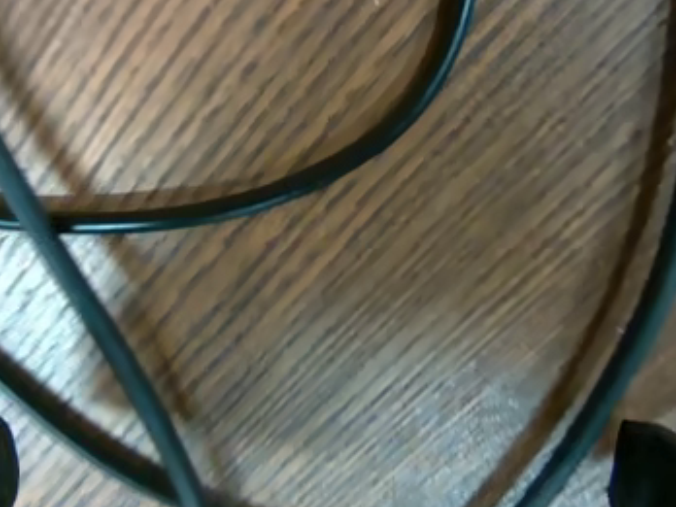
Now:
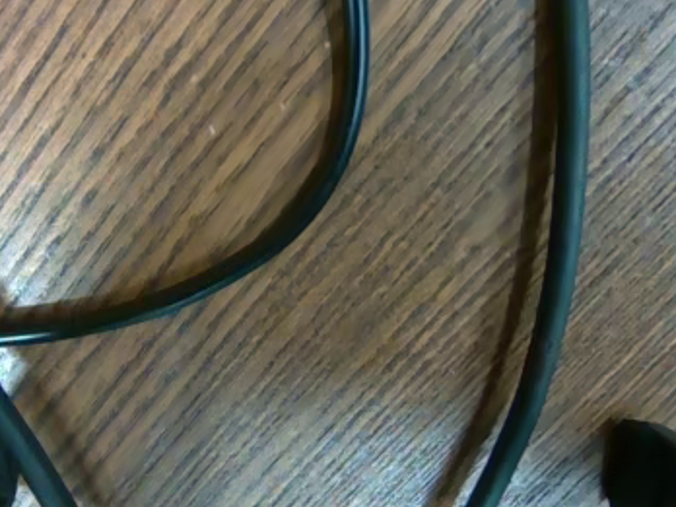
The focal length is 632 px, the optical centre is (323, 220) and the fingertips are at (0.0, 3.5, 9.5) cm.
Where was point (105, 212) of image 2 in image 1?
[264, 84]
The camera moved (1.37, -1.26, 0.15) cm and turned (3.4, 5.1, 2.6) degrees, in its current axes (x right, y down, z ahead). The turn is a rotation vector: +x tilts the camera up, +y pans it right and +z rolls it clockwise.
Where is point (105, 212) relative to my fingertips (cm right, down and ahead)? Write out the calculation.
Match in image 1: (264, 84)
Lens distortion: small
Without the rotation = (264, 84) rotated by (-3.4, -5.1, -2.6) degrees = (202, 125)
Parallax in x = 202 - 105 = 97 px
Pixels from centre = 202 - 323 = -121 px
Depth = (focal length * move right - pixels from centre * move ahead) / parallax = (632 * 1.37 - (-121) * 0.15) / 97 = (865.84 - (-18.15)) / 97 = 883.99 / 97 = 9.1 cm
Right of the camera = (x - centre x) * depth / focal length = (105 - 323) * 9.1 / 632 = -3.1 cm
Down from the camera = (y - centre y) * depth / focal length = (212 - 220) * 9.1 / 632 = -0.1 cm
From the fingertips = (right, down, depth) - fingertips = (-3.1, -0.1, 9.1) - (0.0, 3.5, 9.5) = (-3.1, -3.6, -0.4) cm
If I closed now, would that point be between the fingertips? no
